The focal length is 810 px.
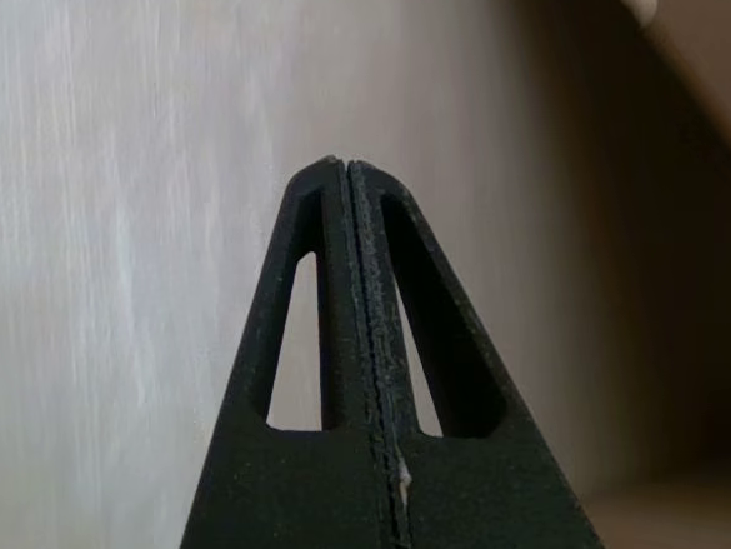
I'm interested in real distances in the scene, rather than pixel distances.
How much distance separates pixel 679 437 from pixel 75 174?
0.725 ft

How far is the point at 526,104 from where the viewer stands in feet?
0.905

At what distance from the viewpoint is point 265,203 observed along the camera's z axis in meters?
0.204

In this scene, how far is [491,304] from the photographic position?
0.817 ft

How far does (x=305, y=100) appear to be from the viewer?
0.217 m

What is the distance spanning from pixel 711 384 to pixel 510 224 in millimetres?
111

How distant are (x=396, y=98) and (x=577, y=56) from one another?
0.309ft

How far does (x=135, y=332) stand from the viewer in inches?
6.88

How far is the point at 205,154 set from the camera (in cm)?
19.4

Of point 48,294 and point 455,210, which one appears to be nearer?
point 48,294

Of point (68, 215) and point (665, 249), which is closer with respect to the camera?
point (68, 215)

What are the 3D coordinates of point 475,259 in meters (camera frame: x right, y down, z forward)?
(0.032, -0.005, 0.247)

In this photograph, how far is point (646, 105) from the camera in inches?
12.66

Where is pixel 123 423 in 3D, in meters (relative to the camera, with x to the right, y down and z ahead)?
(-0.052, 0.031, 0.170)

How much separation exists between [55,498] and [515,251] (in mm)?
155

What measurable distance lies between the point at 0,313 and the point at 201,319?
0.151ft

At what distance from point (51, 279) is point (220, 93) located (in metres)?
0.066

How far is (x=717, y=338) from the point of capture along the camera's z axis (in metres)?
0.322

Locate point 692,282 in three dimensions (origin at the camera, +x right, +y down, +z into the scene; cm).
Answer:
(12.0, 0.2, 31.9)

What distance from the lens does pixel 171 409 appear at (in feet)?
0.583

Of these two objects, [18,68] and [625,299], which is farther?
[625,299]
